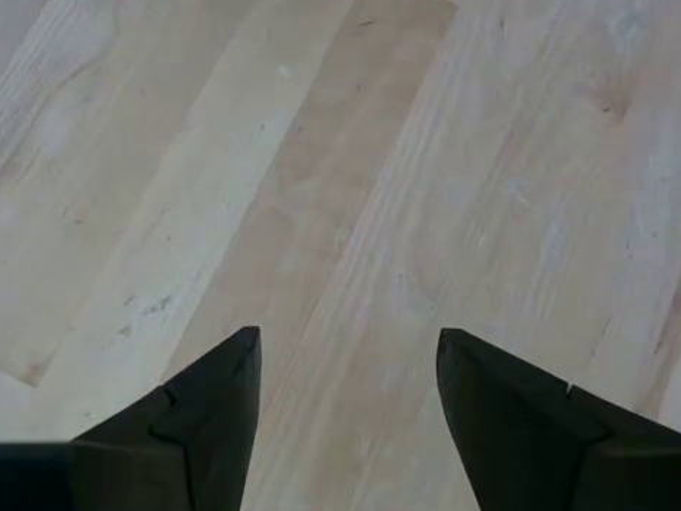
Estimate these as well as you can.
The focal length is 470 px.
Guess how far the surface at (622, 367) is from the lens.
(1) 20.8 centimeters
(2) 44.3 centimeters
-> (1) 20.8 centimeters
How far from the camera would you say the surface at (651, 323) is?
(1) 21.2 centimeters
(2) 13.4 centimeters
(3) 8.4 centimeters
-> (1) 21.2 centimeters
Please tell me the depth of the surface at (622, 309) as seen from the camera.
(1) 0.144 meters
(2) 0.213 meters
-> (2) 0.213 meters
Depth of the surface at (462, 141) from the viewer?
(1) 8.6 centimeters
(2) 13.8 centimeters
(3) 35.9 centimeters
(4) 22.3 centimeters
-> (4) 22.3 centimeters
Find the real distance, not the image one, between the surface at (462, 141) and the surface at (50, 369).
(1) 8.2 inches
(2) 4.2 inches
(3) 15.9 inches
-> (1) 8.2 inches
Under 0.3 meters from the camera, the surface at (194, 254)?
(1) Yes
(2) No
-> (1) Yes
